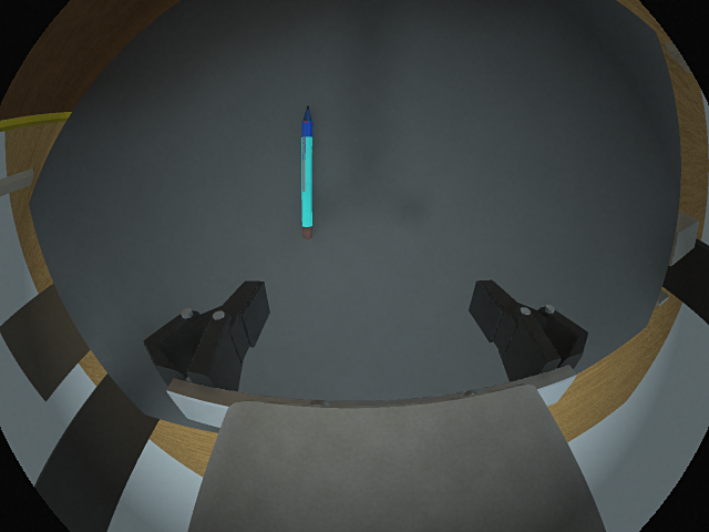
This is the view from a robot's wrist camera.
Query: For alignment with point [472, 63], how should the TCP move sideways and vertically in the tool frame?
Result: 88 mm to the right, 152 mm up
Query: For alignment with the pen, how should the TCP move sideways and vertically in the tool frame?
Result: 42 mm to the left, 49 mm up
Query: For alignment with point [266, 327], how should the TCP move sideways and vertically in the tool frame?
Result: 100 mm to the left, 101 mm down
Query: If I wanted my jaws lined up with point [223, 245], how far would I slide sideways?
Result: 129 mm to the left
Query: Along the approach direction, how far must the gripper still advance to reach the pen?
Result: 90 mm
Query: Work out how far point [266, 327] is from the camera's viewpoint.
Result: 239 mm
